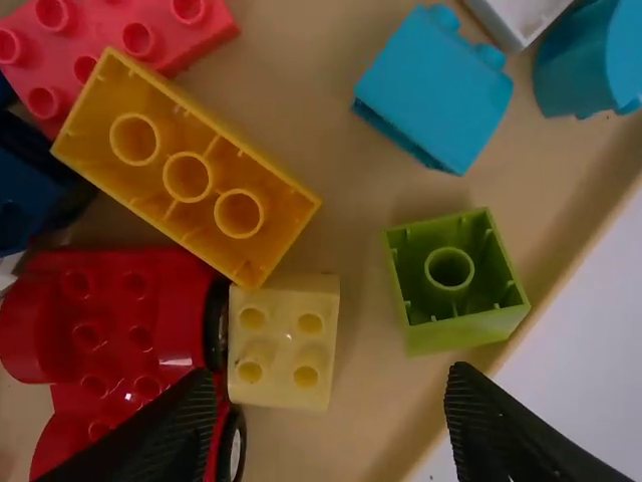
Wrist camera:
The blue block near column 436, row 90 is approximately 3.3 cm in width.
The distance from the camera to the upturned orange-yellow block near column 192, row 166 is 10.5 cm.
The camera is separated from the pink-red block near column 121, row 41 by 10.3 cm.
